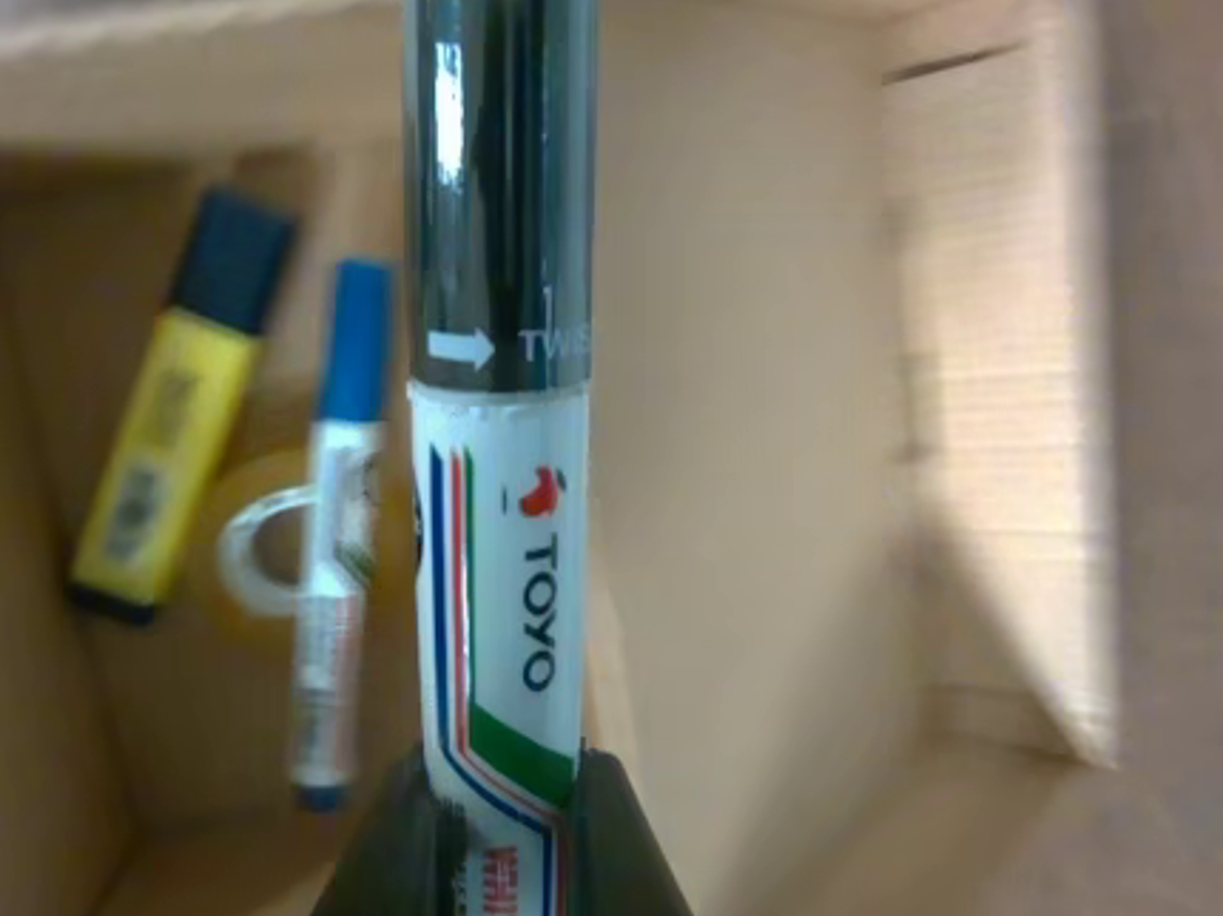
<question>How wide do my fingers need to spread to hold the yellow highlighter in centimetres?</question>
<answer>My estimate is 2.6 cm.</answer>
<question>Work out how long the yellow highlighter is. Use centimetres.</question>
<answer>About 11.6 cm, I think.</answer>
